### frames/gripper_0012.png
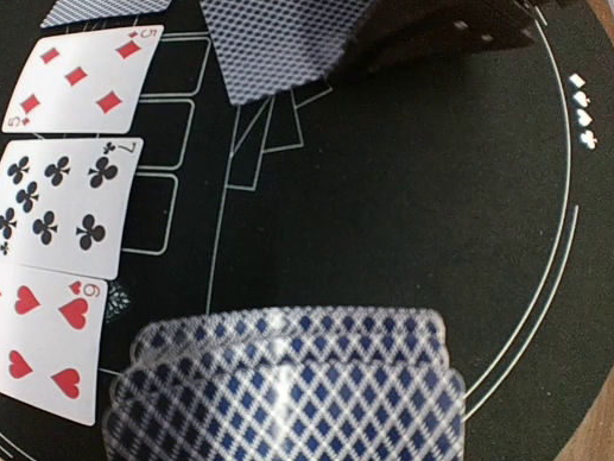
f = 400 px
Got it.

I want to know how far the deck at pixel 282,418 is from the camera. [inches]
Roughly 2 inches
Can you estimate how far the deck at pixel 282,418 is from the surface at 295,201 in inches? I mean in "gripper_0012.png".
Roughly 4 inches
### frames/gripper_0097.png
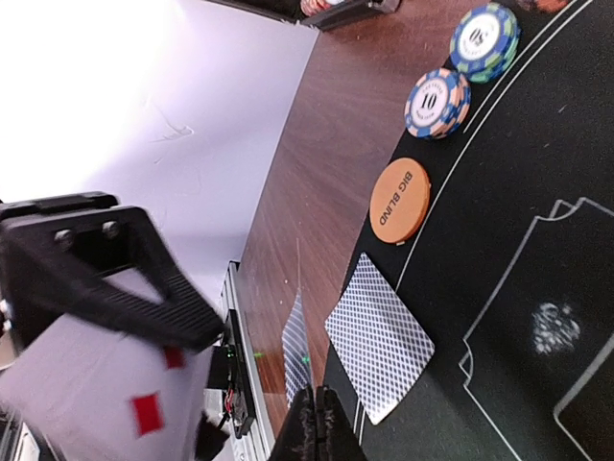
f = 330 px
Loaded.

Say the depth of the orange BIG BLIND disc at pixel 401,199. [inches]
Roughly 7 inches
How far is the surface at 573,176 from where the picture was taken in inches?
Roughly 3 inches
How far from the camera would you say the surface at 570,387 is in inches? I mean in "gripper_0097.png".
Roughly 3 inches
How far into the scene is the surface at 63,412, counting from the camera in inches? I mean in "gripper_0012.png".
Roughly 5 inches
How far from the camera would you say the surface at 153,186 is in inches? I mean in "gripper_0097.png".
Roughly 19 inches
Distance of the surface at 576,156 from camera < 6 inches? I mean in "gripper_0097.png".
Yes
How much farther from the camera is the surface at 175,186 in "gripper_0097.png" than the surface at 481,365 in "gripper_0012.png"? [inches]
15 inches
